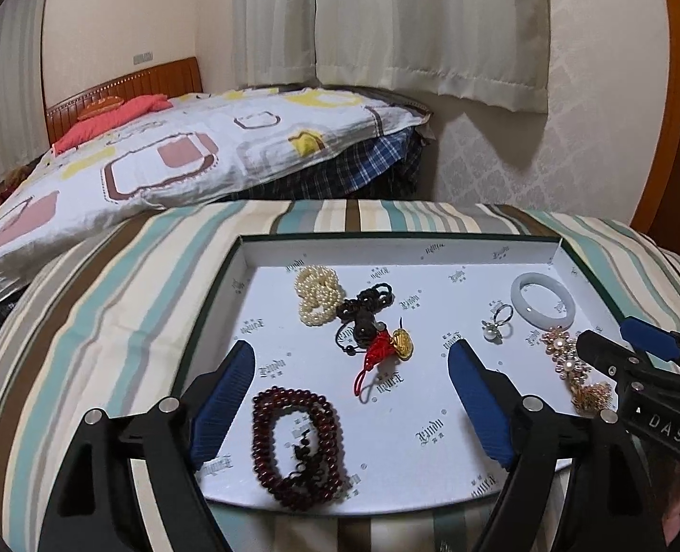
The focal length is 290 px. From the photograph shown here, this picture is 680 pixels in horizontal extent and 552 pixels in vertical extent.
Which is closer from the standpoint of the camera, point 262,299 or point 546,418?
point 546,418

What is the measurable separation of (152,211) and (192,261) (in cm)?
23.1

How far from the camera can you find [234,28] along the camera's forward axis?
3.558 ft

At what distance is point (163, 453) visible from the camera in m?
0.052

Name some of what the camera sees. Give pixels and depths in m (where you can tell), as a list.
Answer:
- shallow white tray (251,265): 0.266 m
- striped cloth (114,294): 0.239 m
- dark red bead bracelet (294,442)

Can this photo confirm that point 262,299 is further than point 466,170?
No

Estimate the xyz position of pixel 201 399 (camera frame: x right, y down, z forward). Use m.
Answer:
(-0.042, 0.037, 0.075)

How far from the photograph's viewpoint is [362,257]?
0.856 feet

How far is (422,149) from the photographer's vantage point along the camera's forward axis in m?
0.916

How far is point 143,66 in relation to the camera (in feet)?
4.891

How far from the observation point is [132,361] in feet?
0.597

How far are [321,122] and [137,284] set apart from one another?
59.7 cm

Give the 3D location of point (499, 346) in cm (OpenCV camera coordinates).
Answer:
(11.8, 5.3, 19.2)

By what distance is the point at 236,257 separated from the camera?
24.3cm

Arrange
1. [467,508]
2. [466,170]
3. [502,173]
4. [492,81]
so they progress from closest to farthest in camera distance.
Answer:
[467,508], [492,81], [502,173], [466,170]

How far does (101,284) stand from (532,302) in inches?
17.53

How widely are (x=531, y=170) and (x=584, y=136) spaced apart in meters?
0.206

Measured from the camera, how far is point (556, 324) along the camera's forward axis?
0.651ft
